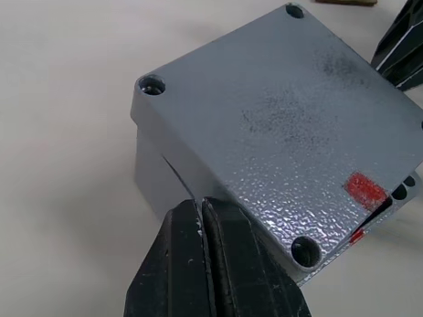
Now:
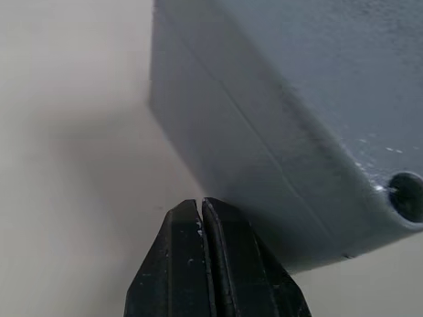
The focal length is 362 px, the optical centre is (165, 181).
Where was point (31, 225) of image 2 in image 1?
[51, 286]
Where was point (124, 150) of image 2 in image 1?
[120, 223]
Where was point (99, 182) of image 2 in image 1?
[101, 250]
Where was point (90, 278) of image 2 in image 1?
out of view
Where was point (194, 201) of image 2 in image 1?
on the gripper
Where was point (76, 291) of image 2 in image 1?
out of view
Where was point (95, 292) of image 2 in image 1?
out of view
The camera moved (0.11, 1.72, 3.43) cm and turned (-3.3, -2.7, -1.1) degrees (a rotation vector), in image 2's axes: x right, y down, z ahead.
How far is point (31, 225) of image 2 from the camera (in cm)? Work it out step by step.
In image 1: (51, 286)
Lens distortion: small
Corrected for the turn = (51, 286) rotated by (3.3, 2.7, 1.1) degrees = (69, 261)
Shift in x = 69 - 31 = 38 px
Pixels from centre = 69 - 165 = -96 px
Depth = (focal length · move right - pixels from centre · move ahead) / shift = (362 · 0.11 - (-96) · 3.43) / 38 = (39.82 - (-329.28)) / 38 = 369.1 / 38 = 9.7 cm
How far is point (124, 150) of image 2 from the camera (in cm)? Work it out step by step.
In image 1: (120, 223)
Lens distortion: small
Corrected for the turn = (120, 223) rotated by (3.3, 2.7, 1.1) degrees = (137, 201)
Shift in y = 201 - 150 = 51 px
Pixels from centre = 201 - 181 = 20 px
Depth = (focal length · move down - pixels from centre · move ahead) / shift = (362 · 1.72 - 20 · 3.43) / 51 = (622.64 - 68.6) / 51 = 554.04 / 51 = 10.9 cm
